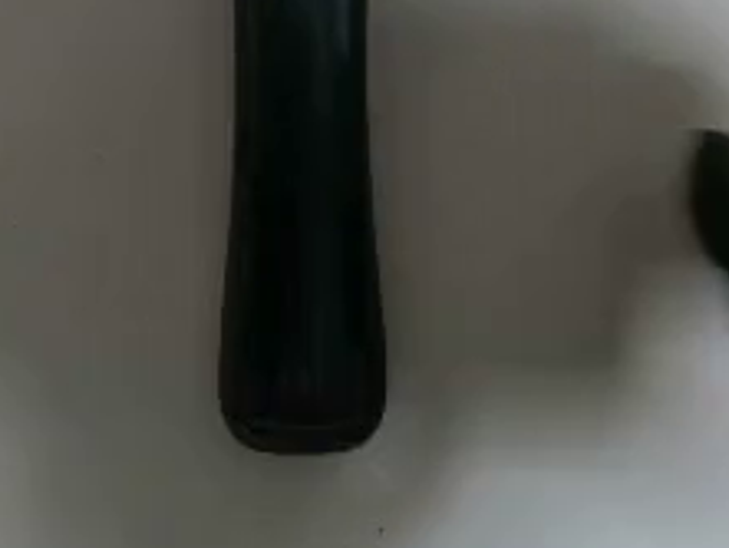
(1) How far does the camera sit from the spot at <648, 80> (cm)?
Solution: 15
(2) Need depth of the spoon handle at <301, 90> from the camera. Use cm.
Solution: 13
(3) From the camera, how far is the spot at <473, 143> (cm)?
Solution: 15
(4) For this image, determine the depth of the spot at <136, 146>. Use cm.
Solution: 15
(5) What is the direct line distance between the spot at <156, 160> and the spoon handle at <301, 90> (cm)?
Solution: 3
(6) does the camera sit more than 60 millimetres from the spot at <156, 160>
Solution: yes
